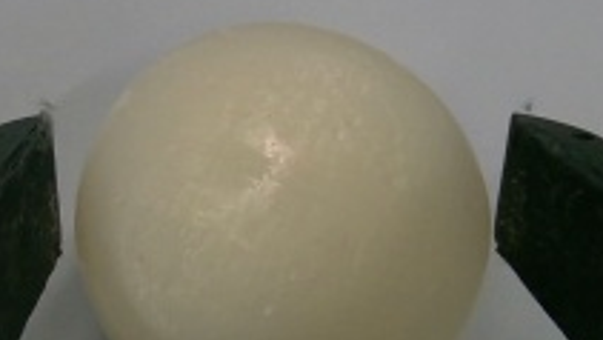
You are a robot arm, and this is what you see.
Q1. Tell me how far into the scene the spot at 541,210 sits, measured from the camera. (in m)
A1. 0.094m.

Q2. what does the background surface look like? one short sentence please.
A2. it's a plain, light grey surface.

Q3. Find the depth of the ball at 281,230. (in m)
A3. 0.092m.

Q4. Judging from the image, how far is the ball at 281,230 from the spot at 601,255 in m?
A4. 0.040m.

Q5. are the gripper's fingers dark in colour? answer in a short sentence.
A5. yes, both fingers are dark.

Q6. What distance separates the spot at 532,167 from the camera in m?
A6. 0.095m.

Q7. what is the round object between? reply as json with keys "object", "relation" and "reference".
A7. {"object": "round object", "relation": "between", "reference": "two dark gripper jaws"}

